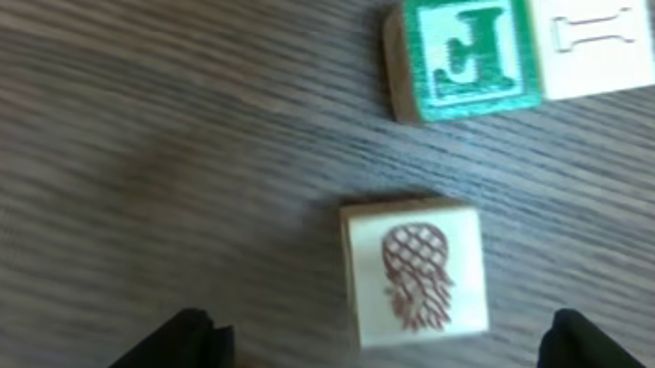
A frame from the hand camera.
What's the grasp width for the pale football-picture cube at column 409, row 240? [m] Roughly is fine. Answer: Best guess: 0.03 metres.
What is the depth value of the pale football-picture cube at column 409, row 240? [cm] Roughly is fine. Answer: It's roughly 14 centimetres from the lens.
